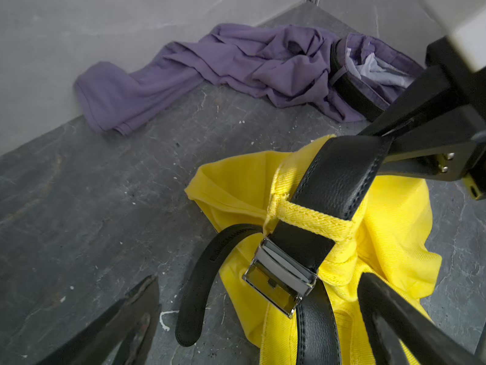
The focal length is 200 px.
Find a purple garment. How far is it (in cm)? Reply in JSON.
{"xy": [274, 63], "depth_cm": 45.1}
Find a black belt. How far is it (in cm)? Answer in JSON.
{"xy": [341, 172], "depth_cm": 11.7}
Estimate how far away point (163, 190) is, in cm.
34.2
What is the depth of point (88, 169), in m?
0.348
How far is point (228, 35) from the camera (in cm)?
50.1
